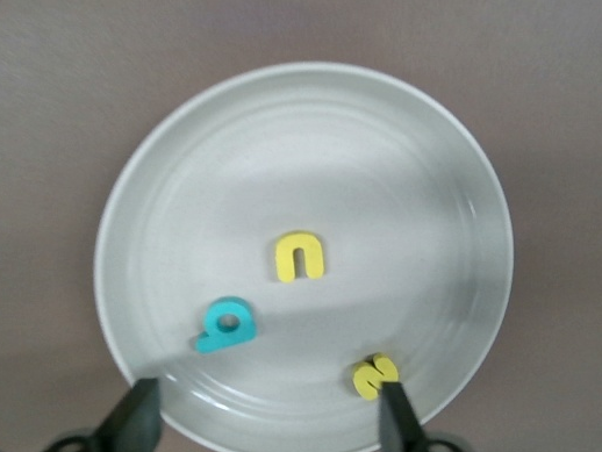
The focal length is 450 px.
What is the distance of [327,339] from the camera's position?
0.242 metres

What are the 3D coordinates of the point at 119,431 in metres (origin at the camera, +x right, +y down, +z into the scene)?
(-0.049, 0.055, 0.119)

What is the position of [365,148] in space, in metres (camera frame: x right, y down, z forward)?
(0.032, -0.038, 0.221)

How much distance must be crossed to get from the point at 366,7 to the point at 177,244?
0.146m

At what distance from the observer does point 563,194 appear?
9.75 inches

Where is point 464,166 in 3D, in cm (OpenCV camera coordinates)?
(7.9, -2.9, 21.6)

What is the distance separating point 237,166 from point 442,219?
4.20 inches

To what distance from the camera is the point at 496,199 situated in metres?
0.215

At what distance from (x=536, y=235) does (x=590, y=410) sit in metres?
0.127

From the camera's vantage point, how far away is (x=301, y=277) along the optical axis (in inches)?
9.16

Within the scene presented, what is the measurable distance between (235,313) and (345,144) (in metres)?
0.100

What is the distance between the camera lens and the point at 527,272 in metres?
0.254

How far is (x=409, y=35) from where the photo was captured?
22.0 cm

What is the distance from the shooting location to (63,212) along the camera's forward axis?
0.216m

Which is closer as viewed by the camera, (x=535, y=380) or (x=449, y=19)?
(x=449, y=19)

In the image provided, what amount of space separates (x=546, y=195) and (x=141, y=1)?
0.228 metres

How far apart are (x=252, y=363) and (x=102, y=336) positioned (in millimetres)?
79

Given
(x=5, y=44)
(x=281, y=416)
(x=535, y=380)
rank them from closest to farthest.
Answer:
(x=5, y=44)
(x=281, y=416)
(x=535, y=380)

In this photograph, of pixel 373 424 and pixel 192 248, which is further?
pixel 373 424

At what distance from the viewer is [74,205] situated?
0.709 feet

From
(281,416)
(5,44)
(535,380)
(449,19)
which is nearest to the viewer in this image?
(5,44)

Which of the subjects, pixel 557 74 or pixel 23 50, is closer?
pixel 23 50

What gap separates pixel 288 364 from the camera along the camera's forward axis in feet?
0.795
